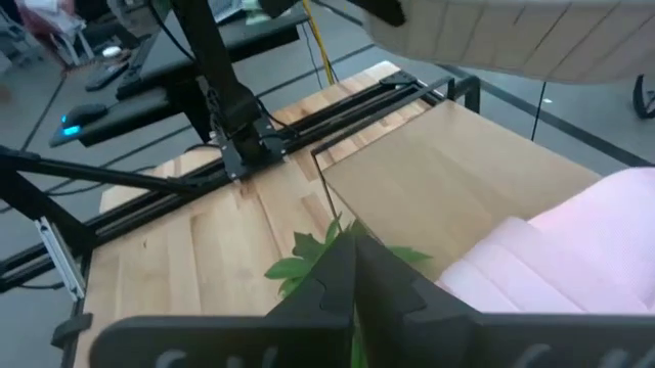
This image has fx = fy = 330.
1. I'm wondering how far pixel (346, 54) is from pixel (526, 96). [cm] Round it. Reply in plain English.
It comes to 148 cm.
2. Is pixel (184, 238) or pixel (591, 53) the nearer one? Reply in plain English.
pixel (591, 53)
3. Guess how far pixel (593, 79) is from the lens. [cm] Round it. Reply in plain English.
About 27 cm from the camera.
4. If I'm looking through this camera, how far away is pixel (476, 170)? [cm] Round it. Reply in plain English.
About 34 cm from the camera.
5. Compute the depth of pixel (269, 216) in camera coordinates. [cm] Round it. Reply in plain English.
It's roughly 57 cm from the lens.
